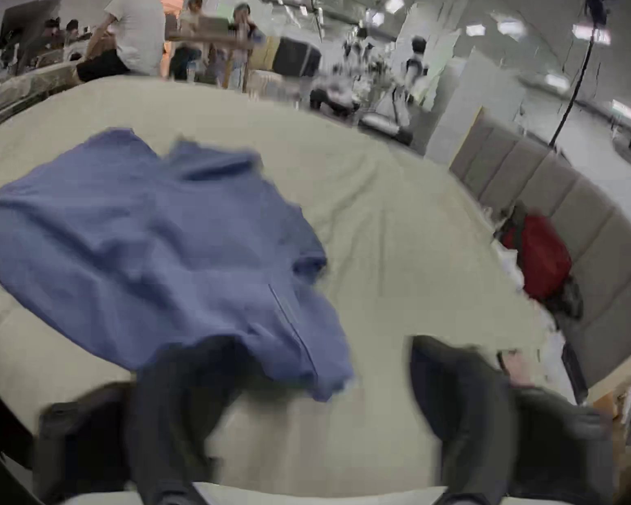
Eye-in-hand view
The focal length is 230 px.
(1) The surface at x=272, y=38 nearer to the lens than the surface at x=487, y=330? Yes or no?
Solution: no
(2) From where this photo was taken, how far away is the surface at x=437, y=295, in centimeters? A rough figure will do. Just the number.
Solution: 33
(3) depth of the surface at x=310, y=435
Use centimeters. A rough figure will do. Just the number.
Solution: 16
(4) Is the surface at x=524, y=308 more remote from the camera than the surface at x=290, y=393? Yes or no?
Solution: yes
(5) please estimate depth for the surface at x=400, y=270
Use centimeters. A rough figure will do. Just the number.
Solution: 35
(6) How far apart are the surface at x=487, y=330 and the surface at x=437, y=295 in real space, point to point, in centimeters? A rough figure will do. Just the number.
Solution: 12
(7) What's the 3D distance the surface at x=400, y=270 to the surface at x=524, y=308, in centimeters? A rough figure will do. Just the number.
Solution: 38
